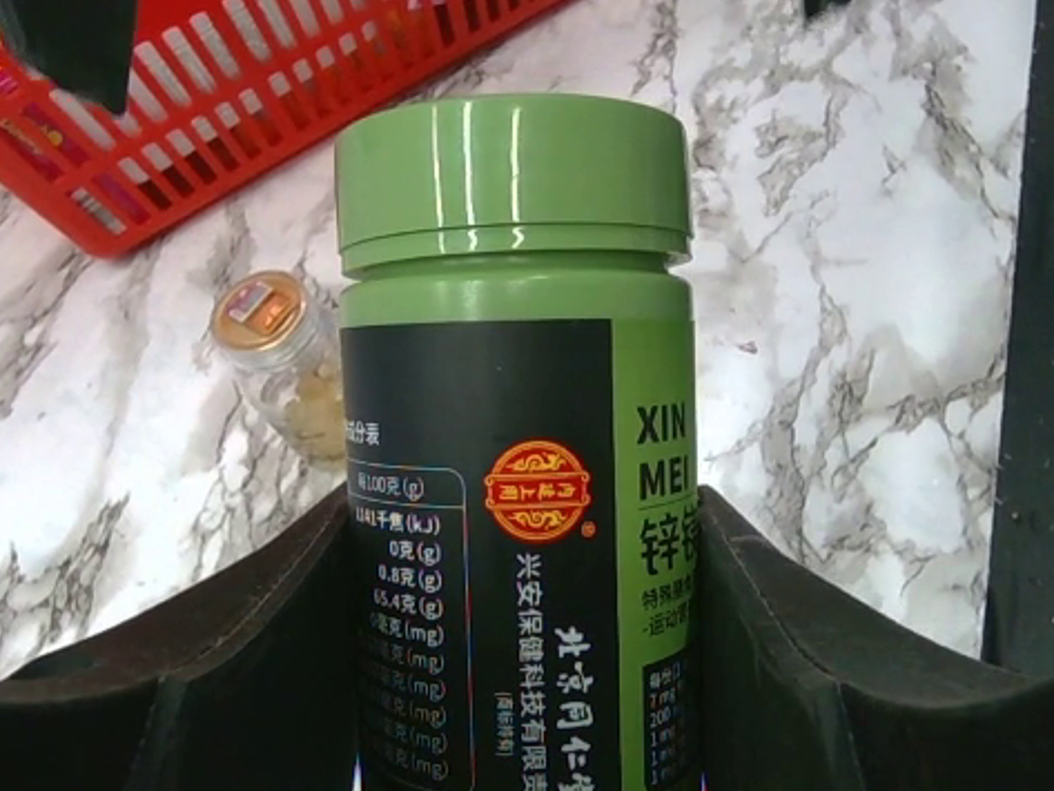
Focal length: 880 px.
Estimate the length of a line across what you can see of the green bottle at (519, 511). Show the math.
True size ~ 4.4 cm
Edge pixels: (353, 516), (694, 506)
Size in pixels = sqrt((694 - 353)**2 + (516 - 506)**2) = 341 px
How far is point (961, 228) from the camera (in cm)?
41.2
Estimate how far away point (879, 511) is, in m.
0.348
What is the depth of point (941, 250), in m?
0.408
